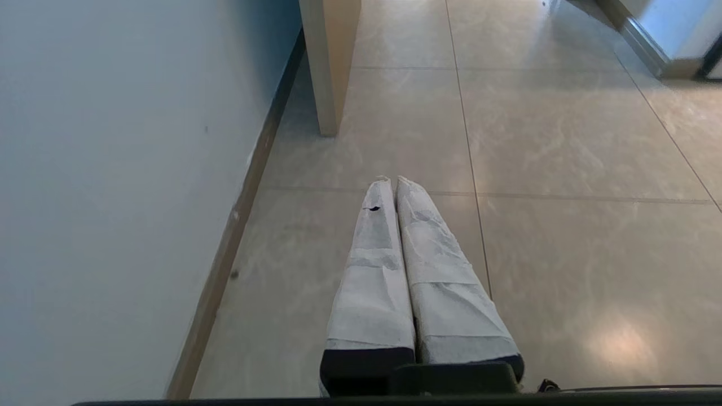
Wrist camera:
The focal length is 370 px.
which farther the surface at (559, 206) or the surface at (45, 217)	the surface at (559, 206)
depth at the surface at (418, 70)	137.3 cm
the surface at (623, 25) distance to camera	148.1 cm
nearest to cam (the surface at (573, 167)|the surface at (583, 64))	the surface at (573, 167)
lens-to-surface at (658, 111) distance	117.7 cm
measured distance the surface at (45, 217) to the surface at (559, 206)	102.4 cm
